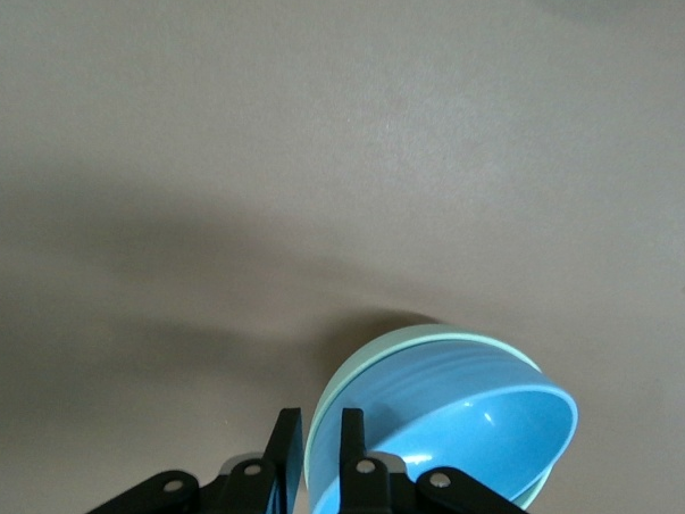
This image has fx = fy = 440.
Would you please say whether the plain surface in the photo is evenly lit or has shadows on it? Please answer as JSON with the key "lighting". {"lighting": "has shadows"}
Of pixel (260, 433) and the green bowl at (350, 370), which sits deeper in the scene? That's pixel (260, 433).
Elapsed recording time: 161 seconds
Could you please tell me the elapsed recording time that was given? 161 seconds
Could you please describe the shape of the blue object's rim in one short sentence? The rim is rounded, appearing as an oval from this angle.
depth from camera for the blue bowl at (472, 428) Around 23.7 centimetres.
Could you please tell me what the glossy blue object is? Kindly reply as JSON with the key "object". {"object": "bowl"}
